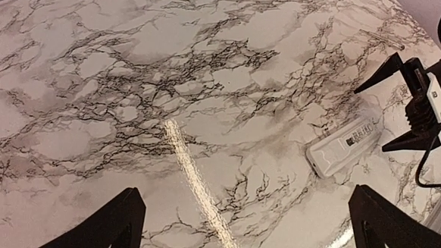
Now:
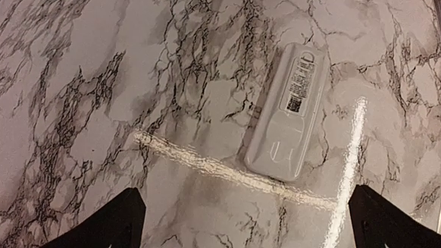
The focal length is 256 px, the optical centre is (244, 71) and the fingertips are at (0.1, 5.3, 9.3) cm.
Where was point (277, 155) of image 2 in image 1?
[327, 156]
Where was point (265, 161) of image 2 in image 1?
[319, 155]
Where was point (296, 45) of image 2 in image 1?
[368, 118]
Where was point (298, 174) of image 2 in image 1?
[327, 177]
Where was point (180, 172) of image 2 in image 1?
[271, 129]
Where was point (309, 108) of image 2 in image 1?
[354, 150]
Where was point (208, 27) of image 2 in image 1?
[329, 77]
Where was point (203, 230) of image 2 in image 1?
[259, 166]
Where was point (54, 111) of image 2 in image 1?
[217, 46]
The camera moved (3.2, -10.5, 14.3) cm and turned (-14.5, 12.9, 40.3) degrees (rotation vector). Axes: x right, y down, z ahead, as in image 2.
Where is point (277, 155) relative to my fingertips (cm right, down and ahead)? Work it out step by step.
Match in image 1: (327, 156)
Lens distortion: large, but it mostly cancels out here
With the camera's turn undone = (327, 156) rotated by (14.5, -12.9, -40.3) degrees = (280, 42)
Shift in y = 42 - 155 = -113 px
Pixels from centre = 42 - 71 = -29 px
Depth = (focal length * move down - pixels from centre * move ahead) / shift = (256 * (-10.5) - (-29) * 14.3) / (-113) = (-2688 - (-414.7)) / (-113) = -2273.3 / (-113) = 20.1 cm
Right of the camera ~ 2.7 cm
Down from the camera ~ 6.9 cm
Offset = (right, down, depth) - fingertips = (2.7, 6.9, 20.1) - (0.1, 5.3, 9.3) = (2.6, 1.6, 10.8) cm
Between the fingers? no
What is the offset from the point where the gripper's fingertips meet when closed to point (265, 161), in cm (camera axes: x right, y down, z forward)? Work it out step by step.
Match in image 1: (319, 155)
Lens distortion: small
With the camera's turn undone = (319, 155) rotated by (14.5, -12.9, -40.3) degrees = (275, 46)
Shift in y = 46 - 161 = -115 px
Pixels from centre = 46 - 71 = -25 px
Depth = (focal length * move down - pixels from centre * move ahead) / shift = (256 * (-10.5) - (-25) * 14.3) / (-115) = (-2688 - (-357.5)) / (-115) = -2330.5 / (-115) = 20.3 cm
Right of the camera ~ 1.8 cm
Down from the camera ~ 7.4 cm
Offset = (right, down, depth) - fingertips = (1.8, 7.4, 20.3) - (0.1, 5.3, 9.3) = (1.7, 2.1, 11.0) cm
Between the fingers? no
